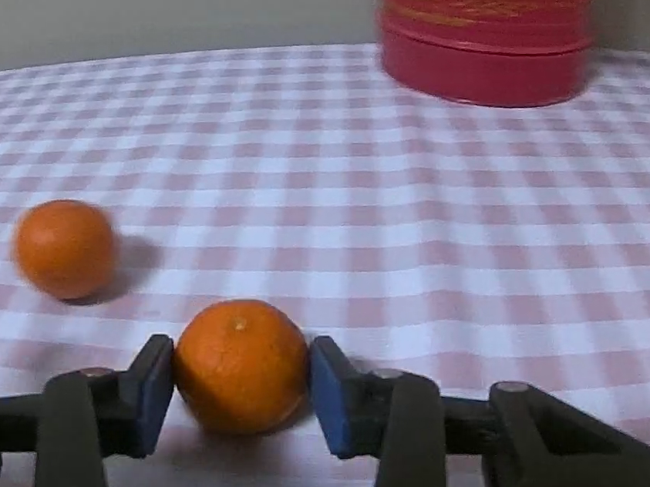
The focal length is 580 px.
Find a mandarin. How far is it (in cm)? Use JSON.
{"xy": [241, 368], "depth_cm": 12.9}
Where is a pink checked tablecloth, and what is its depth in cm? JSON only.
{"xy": [488, 268], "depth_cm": 20.2}
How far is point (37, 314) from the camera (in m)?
0.209
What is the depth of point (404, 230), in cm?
22.8
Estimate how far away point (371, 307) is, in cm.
19.4
